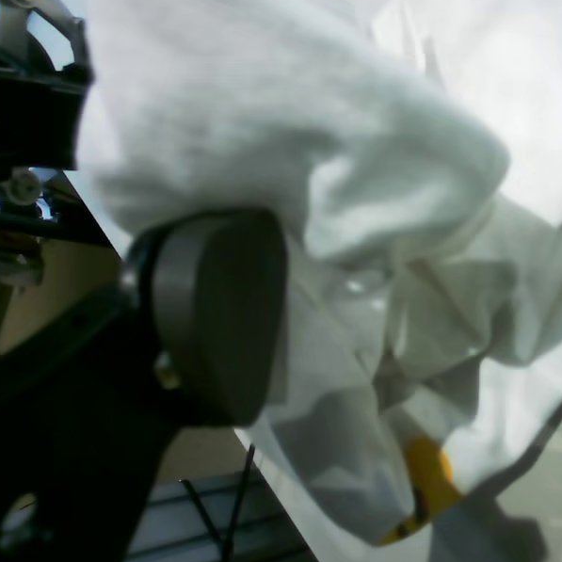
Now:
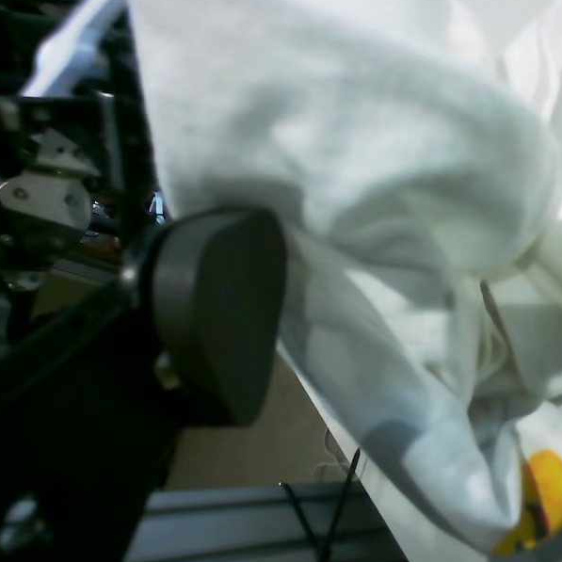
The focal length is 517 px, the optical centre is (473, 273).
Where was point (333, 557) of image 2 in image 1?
[235, 549]
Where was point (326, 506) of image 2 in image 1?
[226, 498]
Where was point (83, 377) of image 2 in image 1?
on the gripper
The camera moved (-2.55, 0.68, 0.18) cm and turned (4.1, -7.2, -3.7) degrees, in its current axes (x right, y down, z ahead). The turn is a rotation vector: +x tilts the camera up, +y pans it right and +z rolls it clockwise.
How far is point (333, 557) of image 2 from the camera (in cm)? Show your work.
Same point in image 1: (235, 549)
Lens distortion: small
With the camera's turn undone = (235, 549) rotated by (-4.1, 7.2, 3.7) degrees = (284, 569)
Parallax in x = 284 - 333 = -49 px
Pixels from centre = 284 - 473 = -189 px
Depth = (focal length * move right - pixels from centre * move ahead) / parallax = (517 * (-2.55) - (-189) * 0.18) / (-49) = (-1318.35 - (-34.02)) / (-49) = -1284.33 / (-49) = 26.2 cm
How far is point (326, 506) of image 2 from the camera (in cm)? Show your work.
Same point in image 1: (226, 498)
Lens distortion: small
With the camera's turn undone = (226, 498) rotated by (-4.1, 7.2, 3.7) degrees = (281, 516)
Parallax in x = 281 - 326 = -45 px
Pixels from centre = 281 - 473 = -192 px
Depth = (focal length * move right - pixels from centre * move ahead) / parallax = (517 * (-2.55) - (-192) * 0.18) / (-45) = (-1318.35 - (-34.56)) / (-45) = -1283.79 / (-45) = 28.5 cm
